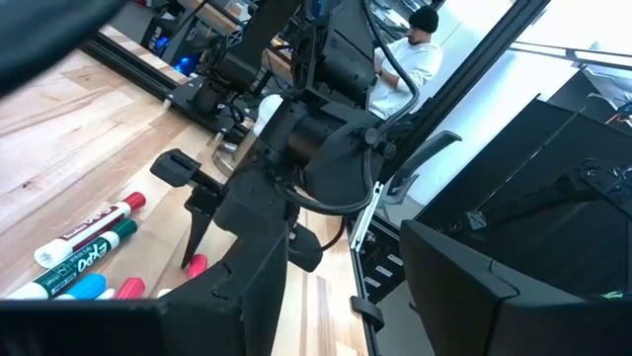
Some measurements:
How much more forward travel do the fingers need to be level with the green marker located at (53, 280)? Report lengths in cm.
9.8
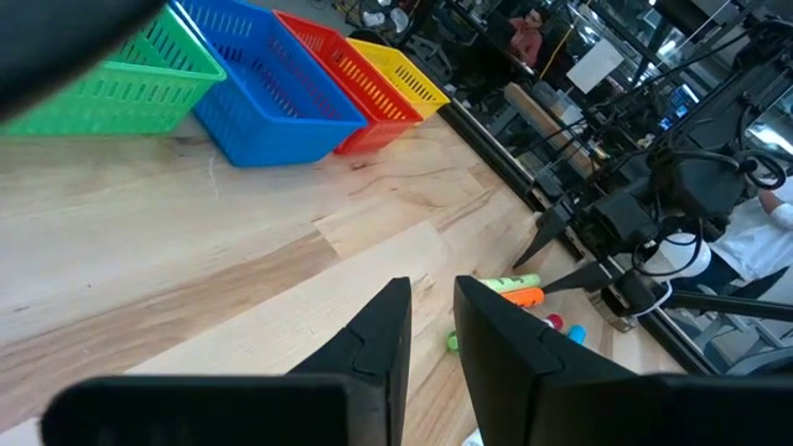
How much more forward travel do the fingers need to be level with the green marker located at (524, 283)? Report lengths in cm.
28.0
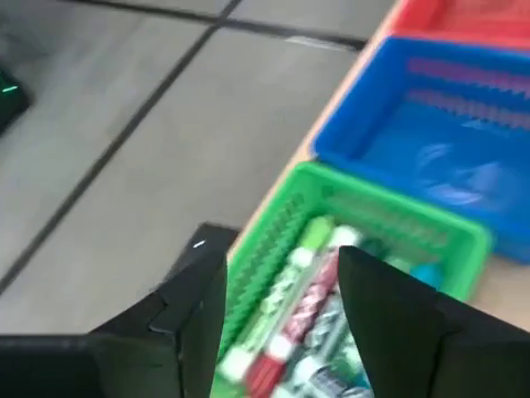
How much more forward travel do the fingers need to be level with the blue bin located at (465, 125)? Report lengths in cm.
16.7
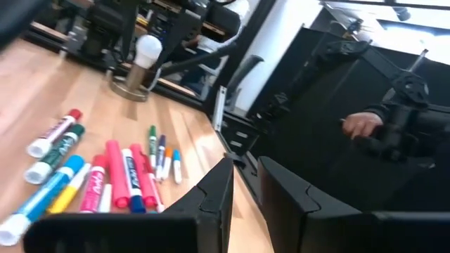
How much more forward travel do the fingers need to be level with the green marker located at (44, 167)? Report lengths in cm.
11.7
